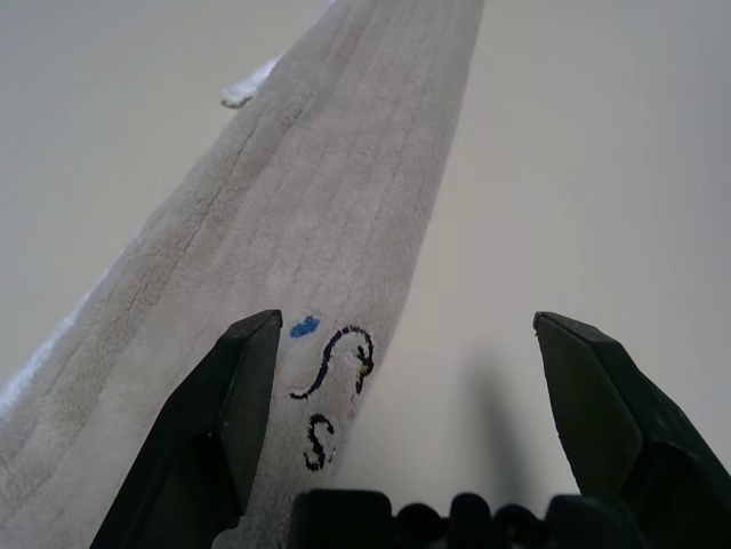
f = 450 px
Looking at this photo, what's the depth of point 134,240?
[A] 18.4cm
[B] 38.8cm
[A]

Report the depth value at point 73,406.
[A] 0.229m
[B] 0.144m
[B]

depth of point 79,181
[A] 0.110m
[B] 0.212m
[B]

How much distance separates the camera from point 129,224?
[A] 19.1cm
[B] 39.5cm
[A]

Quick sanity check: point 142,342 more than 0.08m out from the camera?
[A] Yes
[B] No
[A]

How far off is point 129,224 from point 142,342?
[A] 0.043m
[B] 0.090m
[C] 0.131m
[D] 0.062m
[D]

